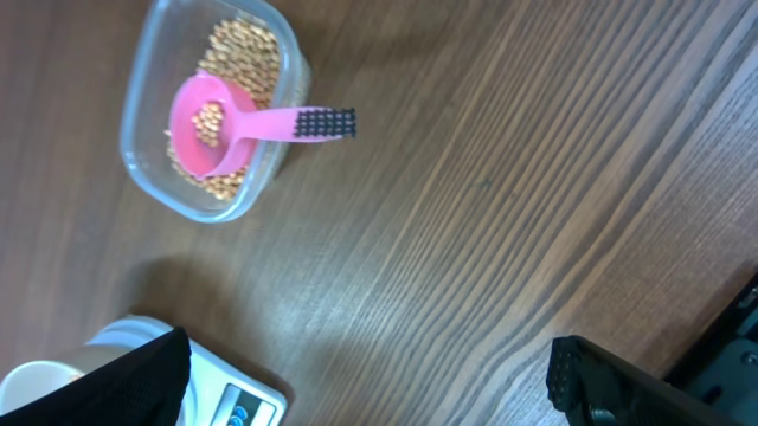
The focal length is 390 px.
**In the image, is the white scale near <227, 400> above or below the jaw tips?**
Below.

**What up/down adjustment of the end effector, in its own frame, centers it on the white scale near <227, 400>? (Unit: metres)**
Down: 0.257 m.

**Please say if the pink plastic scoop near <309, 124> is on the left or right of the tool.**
Left.

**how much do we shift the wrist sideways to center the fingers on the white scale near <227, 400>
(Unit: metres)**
Left: 0.148 m.

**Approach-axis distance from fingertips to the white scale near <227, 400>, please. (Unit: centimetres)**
~19.5 cm.

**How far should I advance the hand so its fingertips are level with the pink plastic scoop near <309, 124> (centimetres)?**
~16.3 cm.

